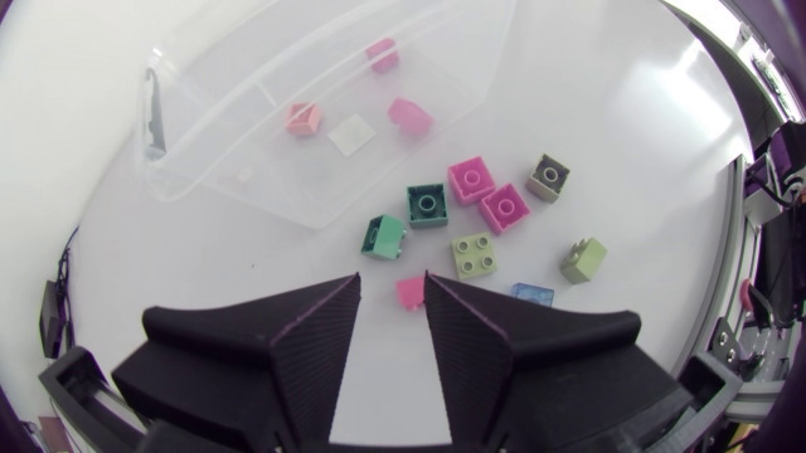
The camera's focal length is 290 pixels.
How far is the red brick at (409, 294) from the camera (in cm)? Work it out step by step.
Physical size: about 2.3 cm
Opposite edges: (409, 278), (409, 310)
Size in pixels = 310 - 278 = 32 px
Distance = focal length * physical size / size in pixels = 290 * 2.3 / 32 = 20.8 cm
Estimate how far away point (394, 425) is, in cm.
18.6
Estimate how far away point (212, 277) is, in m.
0.26
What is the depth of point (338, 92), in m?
0.13
